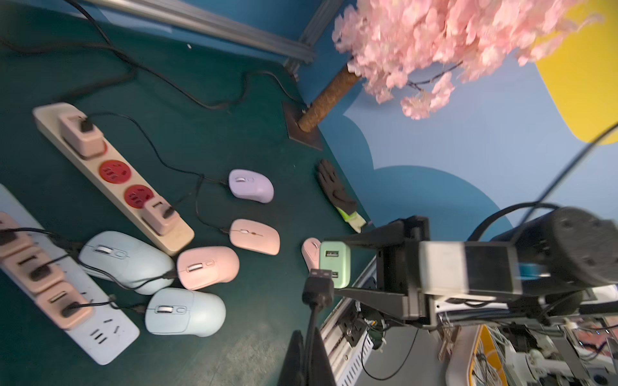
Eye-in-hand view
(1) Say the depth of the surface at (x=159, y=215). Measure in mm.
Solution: ~286mm
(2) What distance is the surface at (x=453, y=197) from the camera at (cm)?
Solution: ~64.0cm
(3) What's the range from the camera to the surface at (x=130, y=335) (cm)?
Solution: ~26.2cm
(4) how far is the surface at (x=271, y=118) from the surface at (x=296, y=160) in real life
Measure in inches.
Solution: ~5.2in
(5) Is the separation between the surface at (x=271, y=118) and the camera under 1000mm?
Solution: Yep
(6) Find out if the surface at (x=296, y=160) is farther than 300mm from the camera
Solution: Yep
